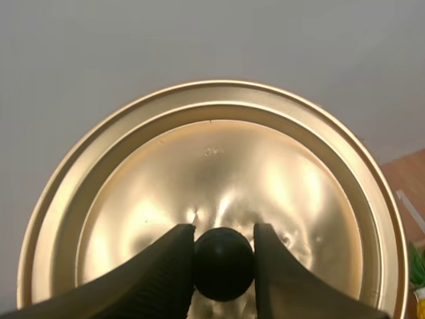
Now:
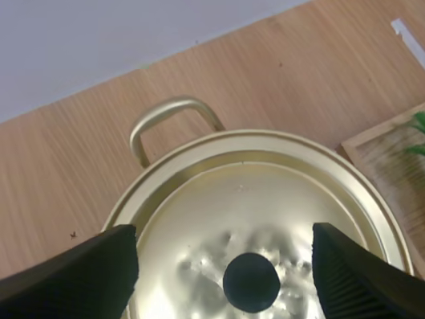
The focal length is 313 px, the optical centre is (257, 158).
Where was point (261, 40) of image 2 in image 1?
hidden
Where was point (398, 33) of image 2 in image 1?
[399, 198]
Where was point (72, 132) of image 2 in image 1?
hidden
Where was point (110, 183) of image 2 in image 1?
hidden
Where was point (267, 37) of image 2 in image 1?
hidden
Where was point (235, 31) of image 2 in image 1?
hidden
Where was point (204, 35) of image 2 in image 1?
hidden
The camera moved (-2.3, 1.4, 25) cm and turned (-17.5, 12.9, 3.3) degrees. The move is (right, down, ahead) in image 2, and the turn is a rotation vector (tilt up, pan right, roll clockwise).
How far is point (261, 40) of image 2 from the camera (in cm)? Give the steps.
In image 1: hidden, so can't triangulate
Estimated depth: about 29.5 cm
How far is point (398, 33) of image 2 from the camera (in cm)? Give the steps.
In image 1: (399, 198)
Lens distortion: small
With the camera's turn undone = (399, 198) rotated by (17.5, -12.9, -3.3) degrees = (321, 96)
Shift in x = 321 - 398 = -77 px
Pixels from centre = 321 - 257 = 64 px
Depth = (focal length * move right - pixels from centre * move ahead) / shift = (313 * (-2.3) - 64 * 25) / (-77) = (-719.9 - 1600) / (-77) = -2319.9 / (-77) = 30.1 cm
